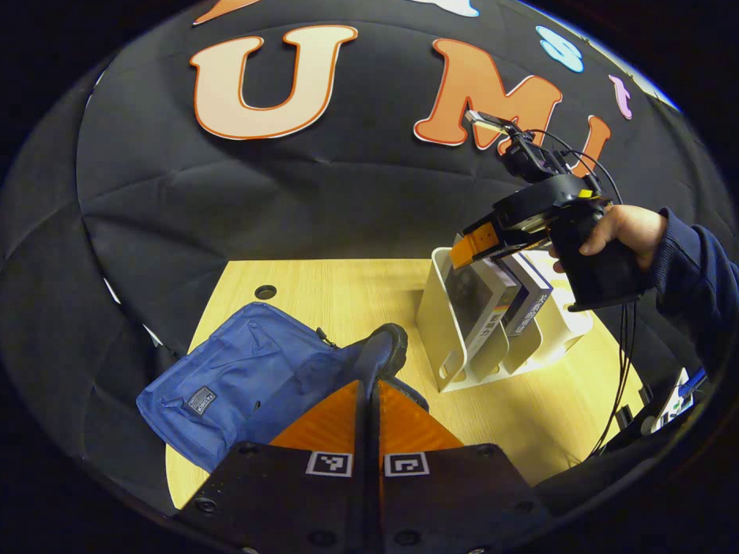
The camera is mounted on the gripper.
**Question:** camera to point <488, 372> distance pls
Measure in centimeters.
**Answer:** 39.4

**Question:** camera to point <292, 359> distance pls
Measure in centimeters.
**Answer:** 34.7

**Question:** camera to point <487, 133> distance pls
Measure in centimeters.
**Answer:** 43.7

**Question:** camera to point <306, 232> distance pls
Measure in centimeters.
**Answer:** 62.4

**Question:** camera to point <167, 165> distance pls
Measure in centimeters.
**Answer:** 37.0

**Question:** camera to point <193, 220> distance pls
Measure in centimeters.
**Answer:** 50.2

